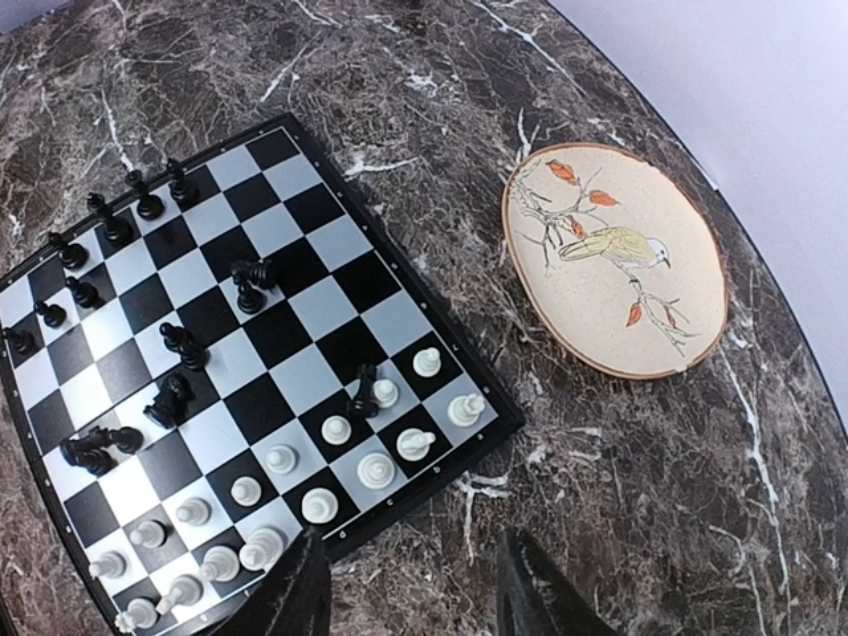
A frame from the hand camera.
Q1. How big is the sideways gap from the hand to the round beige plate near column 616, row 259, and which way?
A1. Right: 6.0 inches.

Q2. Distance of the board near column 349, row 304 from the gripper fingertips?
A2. Approximately 7.5 inches.

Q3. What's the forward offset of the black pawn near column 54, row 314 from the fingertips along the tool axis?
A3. Approximately 5.8 inches.

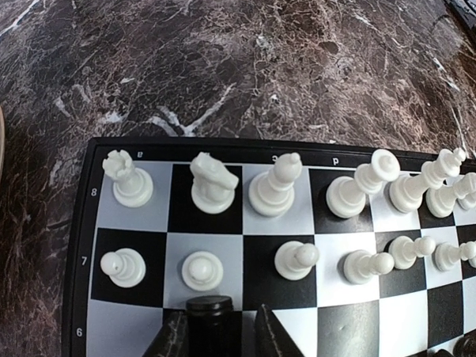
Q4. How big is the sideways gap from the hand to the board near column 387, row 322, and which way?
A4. Right: 2.9 inches.

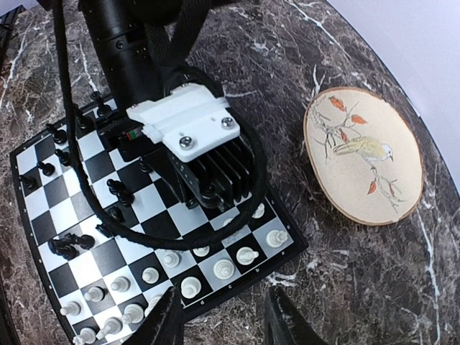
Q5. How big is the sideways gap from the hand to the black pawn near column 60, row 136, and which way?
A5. Left: 7.8 inches.

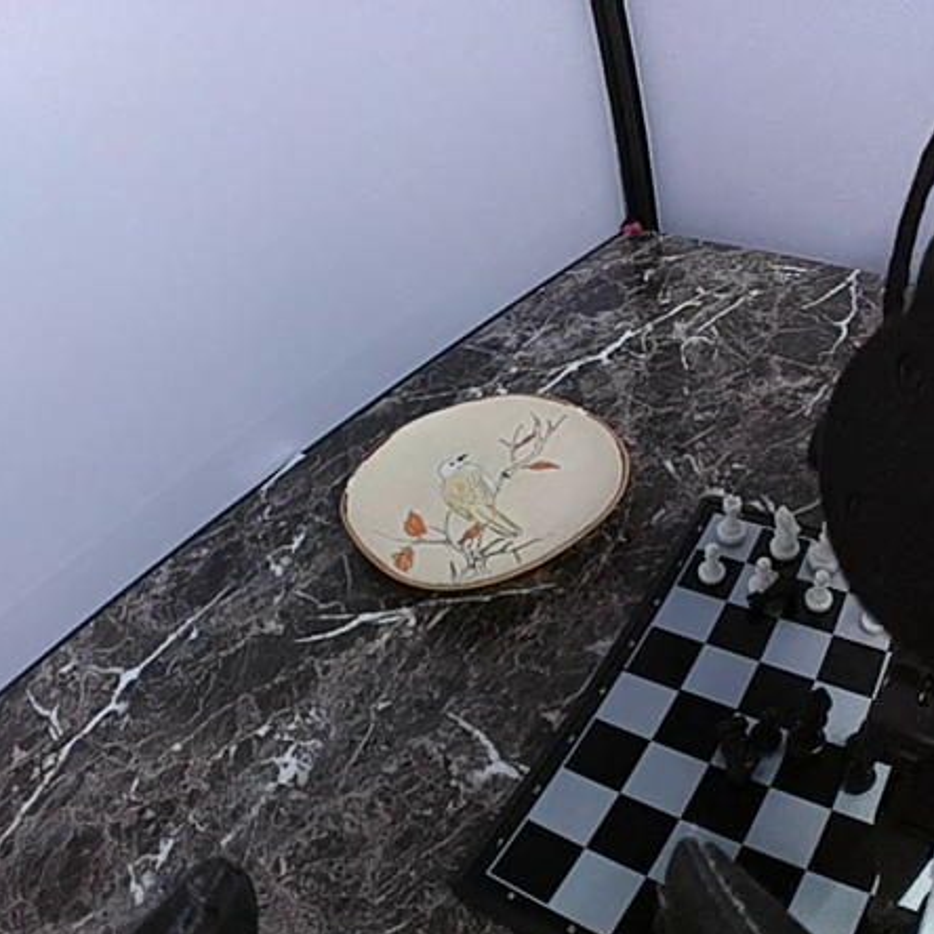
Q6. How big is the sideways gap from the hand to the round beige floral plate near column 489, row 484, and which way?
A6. Right: 1.0 inches.

